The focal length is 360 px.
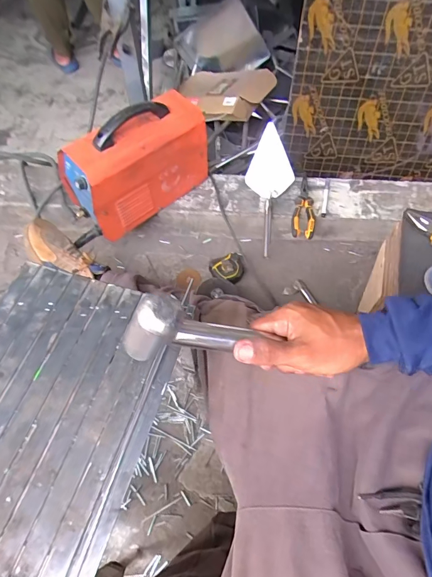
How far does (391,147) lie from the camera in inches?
39.60

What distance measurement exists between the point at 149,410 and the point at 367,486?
0.786ft

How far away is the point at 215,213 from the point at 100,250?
32.9 centimetres

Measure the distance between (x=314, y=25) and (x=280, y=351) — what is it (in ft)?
2.672

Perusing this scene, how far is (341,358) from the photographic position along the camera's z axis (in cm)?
33.1

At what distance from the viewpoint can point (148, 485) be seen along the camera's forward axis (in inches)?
28.21

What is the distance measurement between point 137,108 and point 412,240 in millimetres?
604

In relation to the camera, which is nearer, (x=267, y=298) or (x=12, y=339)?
(x=12, y=339)

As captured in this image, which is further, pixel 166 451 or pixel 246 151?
pixel 246 151

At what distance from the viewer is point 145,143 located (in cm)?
78.1

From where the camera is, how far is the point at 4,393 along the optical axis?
0.421 m

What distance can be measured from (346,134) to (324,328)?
83.4 cm

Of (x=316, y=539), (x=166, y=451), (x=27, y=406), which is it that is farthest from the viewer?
(x=166, y=451)

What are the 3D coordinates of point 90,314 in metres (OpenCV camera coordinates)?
(-0.162, 0.034, 0.471)

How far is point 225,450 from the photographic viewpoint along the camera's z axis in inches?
16.40

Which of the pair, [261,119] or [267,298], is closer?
[267,298]

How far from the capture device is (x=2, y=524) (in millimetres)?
358

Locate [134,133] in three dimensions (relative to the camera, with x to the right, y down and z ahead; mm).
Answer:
(-175, -331, 777)

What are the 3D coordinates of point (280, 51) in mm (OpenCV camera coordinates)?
(257, -935, 1437)

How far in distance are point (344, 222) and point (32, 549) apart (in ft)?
2.893

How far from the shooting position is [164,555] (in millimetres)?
664

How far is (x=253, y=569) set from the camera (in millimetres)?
322

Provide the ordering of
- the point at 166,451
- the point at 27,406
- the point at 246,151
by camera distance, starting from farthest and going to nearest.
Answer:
the point at 246,151
the point at 166,451
the point at 27,406
